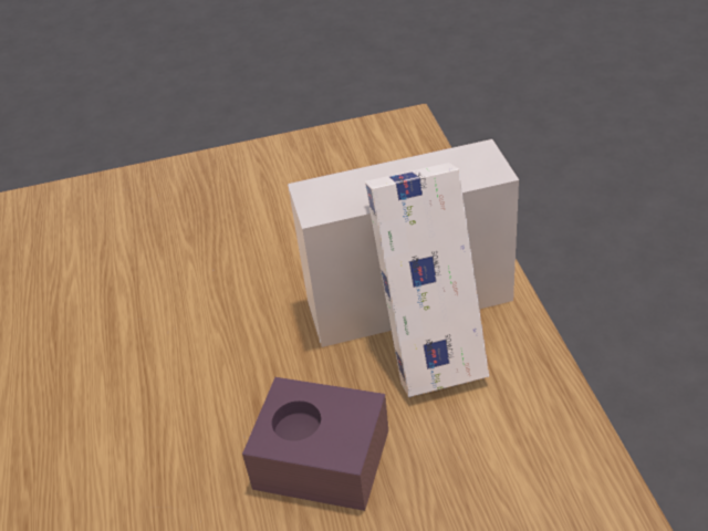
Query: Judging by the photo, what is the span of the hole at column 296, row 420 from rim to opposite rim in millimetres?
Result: 29
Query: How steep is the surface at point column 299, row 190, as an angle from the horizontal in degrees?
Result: 0
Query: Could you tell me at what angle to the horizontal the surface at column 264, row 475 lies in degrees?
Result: 90
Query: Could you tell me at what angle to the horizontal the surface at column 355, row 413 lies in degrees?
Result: 0
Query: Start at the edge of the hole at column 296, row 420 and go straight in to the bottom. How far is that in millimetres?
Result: 11
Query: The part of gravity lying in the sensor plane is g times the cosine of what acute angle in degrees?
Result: 42
